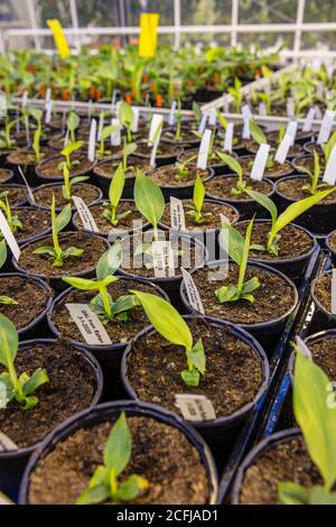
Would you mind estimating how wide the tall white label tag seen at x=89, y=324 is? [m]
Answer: Approximately 0.018 metres.
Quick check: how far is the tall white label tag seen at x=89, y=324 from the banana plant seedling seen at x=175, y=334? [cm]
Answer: Approximately 8.5 centimetres.
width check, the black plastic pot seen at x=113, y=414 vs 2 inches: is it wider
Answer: Yes.
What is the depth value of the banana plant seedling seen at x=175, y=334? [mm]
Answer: Approximately 527 millimetres.
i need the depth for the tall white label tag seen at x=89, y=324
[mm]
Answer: Approximately 578 millimetres.
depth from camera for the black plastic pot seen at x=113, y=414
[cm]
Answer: Approximately 51.1 centimetres.
